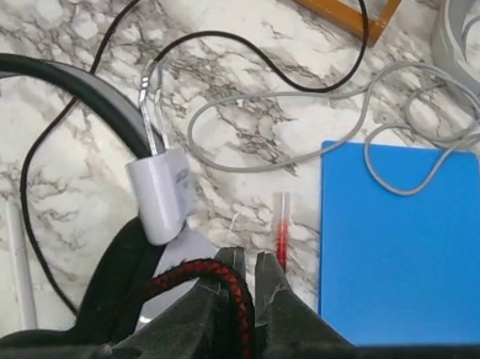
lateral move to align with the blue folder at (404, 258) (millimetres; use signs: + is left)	-129
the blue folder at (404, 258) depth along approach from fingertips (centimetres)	16.5
